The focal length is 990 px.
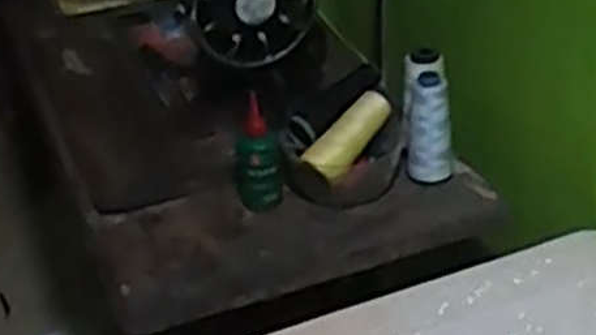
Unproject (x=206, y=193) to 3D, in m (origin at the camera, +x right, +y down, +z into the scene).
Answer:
(-0.092, 0.026, 0.995)

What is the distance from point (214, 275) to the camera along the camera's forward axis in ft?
2.92

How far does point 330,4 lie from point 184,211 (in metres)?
0.38

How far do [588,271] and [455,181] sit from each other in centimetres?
17.7

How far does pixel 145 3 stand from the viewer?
1351 millimetres

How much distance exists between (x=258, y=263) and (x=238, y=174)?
95mm

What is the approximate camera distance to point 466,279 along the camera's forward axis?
836 millimetres

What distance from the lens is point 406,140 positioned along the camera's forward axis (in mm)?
965

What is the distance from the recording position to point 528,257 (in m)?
0.86

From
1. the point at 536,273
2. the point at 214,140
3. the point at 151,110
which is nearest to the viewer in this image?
the point at 536,273

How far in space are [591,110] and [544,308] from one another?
182 mm

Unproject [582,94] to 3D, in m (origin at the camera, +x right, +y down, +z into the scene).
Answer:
(0.251, -0.065, 0.871)

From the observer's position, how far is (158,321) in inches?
34.27

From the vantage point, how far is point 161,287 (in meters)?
0.87

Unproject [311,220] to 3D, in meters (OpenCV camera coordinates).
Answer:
(0.012, 0.050, 0.930)

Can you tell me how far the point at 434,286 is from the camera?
83.4 centimetres

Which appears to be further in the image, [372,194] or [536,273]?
[372,194]

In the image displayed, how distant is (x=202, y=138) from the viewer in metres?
1.05

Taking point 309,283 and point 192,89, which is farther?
point 192,89

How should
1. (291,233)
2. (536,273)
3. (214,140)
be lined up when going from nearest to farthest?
(536,273), (291,233), (214,140)

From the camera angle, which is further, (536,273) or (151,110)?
(151,110)

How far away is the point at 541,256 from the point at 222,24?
377 millimetres

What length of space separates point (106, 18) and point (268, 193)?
51.3cm
